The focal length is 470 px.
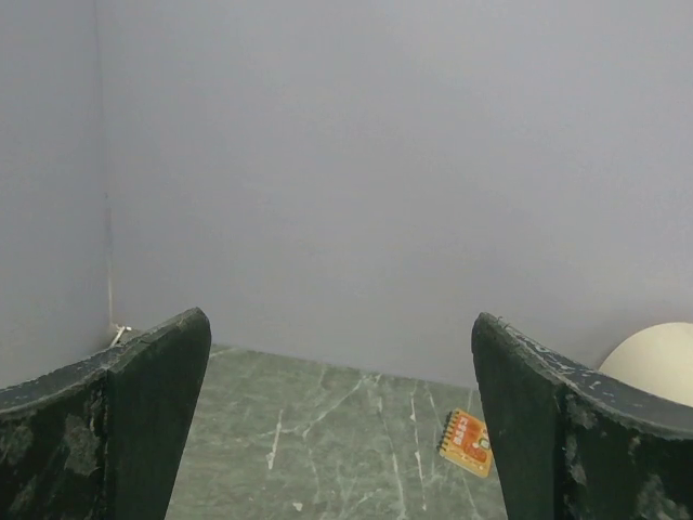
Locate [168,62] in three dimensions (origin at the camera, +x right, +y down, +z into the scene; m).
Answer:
(-0.226, -0.252, 0.599)

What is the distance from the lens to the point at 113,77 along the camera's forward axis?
610 mm

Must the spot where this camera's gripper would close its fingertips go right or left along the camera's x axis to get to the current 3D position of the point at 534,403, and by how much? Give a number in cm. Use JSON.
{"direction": "right", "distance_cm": 4.1}

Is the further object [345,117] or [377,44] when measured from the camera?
[345,117]

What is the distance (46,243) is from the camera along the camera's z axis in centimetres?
55.2

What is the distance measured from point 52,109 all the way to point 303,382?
0.527 metres

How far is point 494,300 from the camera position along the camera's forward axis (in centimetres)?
75.6

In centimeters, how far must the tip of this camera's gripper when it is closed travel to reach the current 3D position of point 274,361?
69.9

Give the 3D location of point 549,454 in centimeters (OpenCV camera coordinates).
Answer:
(3.9, 3.7, 8.7)

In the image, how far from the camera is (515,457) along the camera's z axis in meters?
0.105

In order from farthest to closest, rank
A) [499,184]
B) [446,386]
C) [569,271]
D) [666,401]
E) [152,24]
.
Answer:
1. [446,386]
2. [569,271]
3. [499,184]
4. [152,24]
5. [666,401]

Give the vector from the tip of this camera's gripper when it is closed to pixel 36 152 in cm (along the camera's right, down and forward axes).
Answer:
(-32.7, -13.3, 35.1)

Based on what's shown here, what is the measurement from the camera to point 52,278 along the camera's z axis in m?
0.583

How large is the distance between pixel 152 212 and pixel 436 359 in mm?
536

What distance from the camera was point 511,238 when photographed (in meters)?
0.713

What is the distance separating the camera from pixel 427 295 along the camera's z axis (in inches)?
30.34

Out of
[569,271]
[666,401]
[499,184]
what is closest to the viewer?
[666,401]

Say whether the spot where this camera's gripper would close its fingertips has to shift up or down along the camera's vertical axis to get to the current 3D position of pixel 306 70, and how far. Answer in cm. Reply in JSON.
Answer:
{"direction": "up", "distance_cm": 26.0}

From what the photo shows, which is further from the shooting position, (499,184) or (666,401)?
(499,184)

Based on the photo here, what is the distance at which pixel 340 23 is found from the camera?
569 millimetres

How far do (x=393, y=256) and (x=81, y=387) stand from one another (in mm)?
663

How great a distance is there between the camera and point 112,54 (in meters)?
0.595

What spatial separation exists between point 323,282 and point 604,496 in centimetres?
70.0

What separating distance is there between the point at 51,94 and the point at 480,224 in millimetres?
569

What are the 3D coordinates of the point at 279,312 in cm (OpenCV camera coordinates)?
(-11.2, 8.9, 79.6)

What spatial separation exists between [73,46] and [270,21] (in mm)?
225

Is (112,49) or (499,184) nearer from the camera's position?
(112,49)
